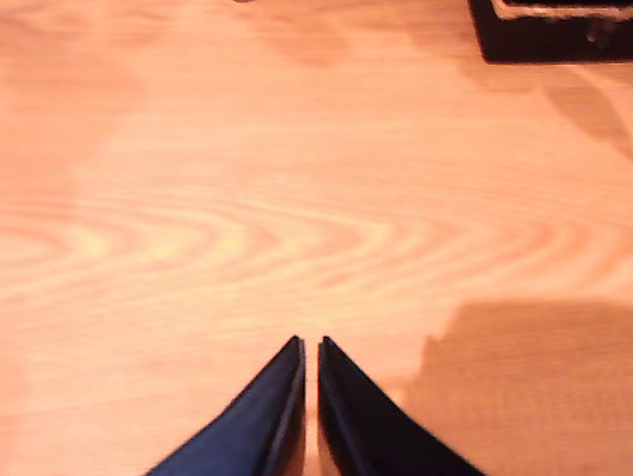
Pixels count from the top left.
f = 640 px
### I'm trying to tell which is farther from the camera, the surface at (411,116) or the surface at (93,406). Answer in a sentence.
The surface at (411,116) is deeper.

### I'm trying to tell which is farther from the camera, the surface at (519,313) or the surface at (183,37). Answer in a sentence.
The surface at (183,37) is deeper.

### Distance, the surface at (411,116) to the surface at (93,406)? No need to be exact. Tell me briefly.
Looks like 21 cm.

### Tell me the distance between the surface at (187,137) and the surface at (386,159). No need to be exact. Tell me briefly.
About 10 cm, straight-line.

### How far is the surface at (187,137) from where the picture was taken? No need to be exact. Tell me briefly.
About 33 cm.

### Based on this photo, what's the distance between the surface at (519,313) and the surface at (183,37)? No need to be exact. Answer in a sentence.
I'd say 23 cm.

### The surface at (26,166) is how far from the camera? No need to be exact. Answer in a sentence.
The camera is 32 cm from the surface at (26,166).

